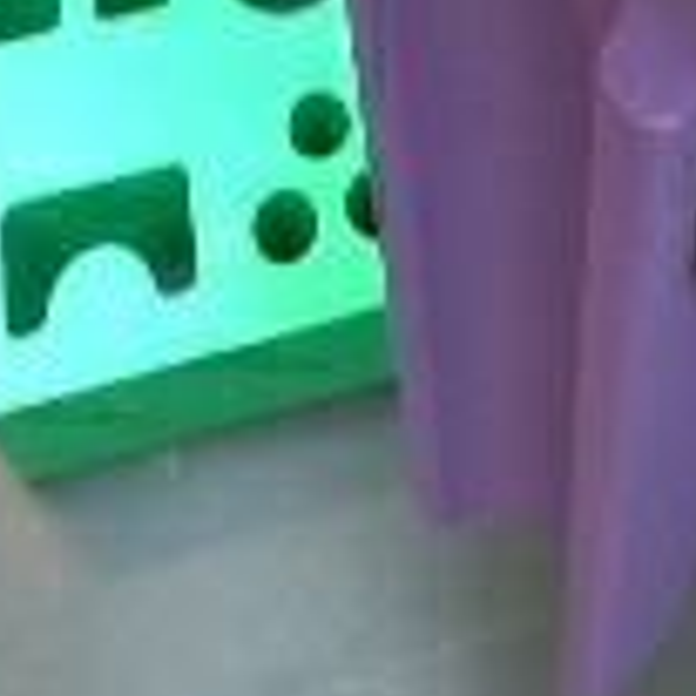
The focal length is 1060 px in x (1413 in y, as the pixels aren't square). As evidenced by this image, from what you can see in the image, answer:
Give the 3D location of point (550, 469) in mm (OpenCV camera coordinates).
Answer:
(45, 20, 229)

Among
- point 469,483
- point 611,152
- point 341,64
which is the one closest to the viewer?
point 611,152

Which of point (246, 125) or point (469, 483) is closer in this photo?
point (469, 483)

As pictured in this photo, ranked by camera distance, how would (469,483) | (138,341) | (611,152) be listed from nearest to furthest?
(611,152) → (469,483) → (138,341)

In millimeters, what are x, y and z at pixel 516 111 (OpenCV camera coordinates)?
(26, -28, 161)

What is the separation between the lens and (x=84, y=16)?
1.293 ft

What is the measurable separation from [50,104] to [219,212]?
0.227 feet

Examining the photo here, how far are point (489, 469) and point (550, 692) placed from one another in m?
0.143

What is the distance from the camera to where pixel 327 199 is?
364 millimetres

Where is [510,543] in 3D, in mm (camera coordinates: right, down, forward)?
(58, 52, 373)

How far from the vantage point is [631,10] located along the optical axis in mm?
111

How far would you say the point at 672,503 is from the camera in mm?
180

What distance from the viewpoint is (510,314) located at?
0.200 m

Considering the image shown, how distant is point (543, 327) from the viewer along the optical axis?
0.657ft

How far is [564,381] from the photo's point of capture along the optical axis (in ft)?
0.685

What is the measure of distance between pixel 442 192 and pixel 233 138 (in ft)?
0.678

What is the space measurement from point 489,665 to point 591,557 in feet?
0.632

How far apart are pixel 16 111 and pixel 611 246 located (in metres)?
0.304

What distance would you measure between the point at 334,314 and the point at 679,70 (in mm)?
247

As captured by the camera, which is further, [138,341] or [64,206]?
[64,206]

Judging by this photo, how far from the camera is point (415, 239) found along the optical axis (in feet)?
0.601

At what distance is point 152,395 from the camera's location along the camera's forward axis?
36.5cm
